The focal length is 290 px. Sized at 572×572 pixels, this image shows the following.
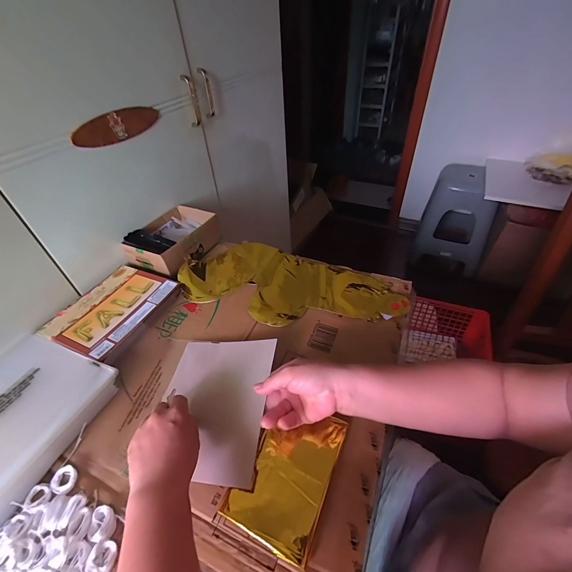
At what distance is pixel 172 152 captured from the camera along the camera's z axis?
753 millimetres

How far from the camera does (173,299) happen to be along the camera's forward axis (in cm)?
58.6

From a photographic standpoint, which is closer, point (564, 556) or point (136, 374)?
point (564, 556)

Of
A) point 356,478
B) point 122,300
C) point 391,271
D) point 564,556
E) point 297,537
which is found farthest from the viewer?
point 391,271

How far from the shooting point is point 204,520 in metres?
0.33

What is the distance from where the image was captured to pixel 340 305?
550 mm

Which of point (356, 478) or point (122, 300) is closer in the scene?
point (356, 478)

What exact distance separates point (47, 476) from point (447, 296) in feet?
6.99

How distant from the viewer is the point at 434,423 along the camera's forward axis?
34.0cm

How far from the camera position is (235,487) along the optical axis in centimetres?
33.5

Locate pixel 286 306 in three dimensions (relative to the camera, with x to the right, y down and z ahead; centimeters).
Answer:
(0.2, 3.9, 55.1)

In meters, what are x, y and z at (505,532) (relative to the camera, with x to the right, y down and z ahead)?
(0.167, 0.188, 0.220)

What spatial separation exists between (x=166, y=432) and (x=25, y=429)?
0.23 meters

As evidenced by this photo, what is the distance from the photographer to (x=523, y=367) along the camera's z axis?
13.12 inches

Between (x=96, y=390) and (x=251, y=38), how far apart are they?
131.2 centimetres

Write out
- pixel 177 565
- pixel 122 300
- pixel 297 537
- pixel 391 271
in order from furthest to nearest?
1. pixel 391 271
2. pixel 122 300
3. pixel 297 537
4. pixel 177 565

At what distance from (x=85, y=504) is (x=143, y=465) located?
0.13 m

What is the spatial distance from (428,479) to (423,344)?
1.753 ft

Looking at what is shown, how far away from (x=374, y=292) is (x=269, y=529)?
1.343ft

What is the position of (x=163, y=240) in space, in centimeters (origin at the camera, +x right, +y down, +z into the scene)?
(-27.3, -10.1, 64.4)

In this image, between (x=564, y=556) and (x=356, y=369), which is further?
(x=356, y=369)

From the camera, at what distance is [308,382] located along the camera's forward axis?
13.47 inches

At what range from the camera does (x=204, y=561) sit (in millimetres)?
301
